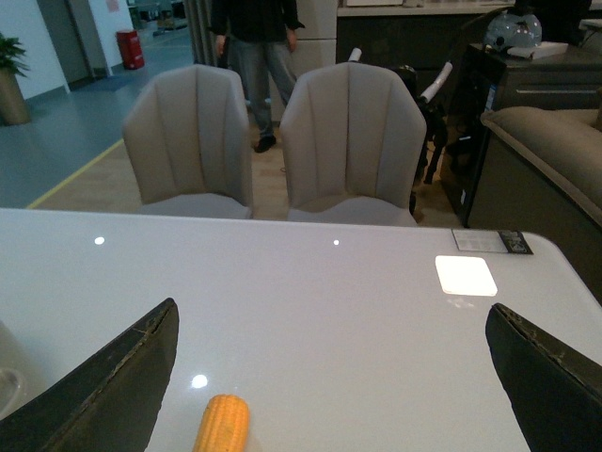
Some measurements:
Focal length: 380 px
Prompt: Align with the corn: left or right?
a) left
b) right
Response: a

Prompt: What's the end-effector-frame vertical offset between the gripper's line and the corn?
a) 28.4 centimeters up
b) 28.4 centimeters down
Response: b

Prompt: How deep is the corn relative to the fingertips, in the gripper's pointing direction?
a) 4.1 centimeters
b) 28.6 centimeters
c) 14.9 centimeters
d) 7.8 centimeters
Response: c

